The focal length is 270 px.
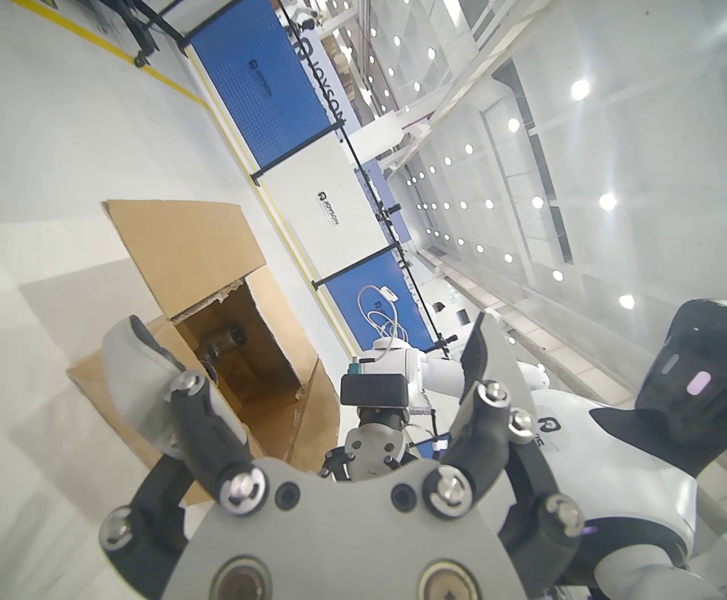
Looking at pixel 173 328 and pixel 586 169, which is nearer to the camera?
pixel 173 328

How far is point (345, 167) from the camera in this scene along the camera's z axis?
2.873m

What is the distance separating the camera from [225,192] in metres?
2.291

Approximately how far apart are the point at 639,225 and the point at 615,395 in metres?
2.943

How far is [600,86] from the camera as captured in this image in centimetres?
338.6

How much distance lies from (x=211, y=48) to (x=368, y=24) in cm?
542.0

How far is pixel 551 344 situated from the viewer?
18.932 feet

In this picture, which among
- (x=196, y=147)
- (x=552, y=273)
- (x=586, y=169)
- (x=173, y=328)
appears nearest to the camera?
(x=173, y=328)

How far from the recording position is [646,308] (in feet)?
13.486

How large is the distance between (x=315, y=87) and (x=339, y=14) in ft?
15.212

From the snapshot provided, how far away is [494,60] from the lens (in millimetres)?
4426

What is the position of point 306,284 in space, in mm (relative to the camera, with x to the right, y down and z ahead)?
(-489, -242, 3297)

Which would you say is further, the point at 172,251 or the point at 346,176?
the point at 346,176

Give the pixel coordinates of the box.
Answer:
[226, 317]

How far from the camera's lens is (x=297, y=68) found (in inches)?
102.35

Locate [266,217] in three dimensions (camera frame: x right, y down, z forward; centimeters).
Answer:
(-88.0, -95.3, 294.5)

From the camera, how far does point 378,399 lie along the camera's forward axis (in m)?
0.267

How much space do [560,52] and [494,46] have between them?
0.963 m
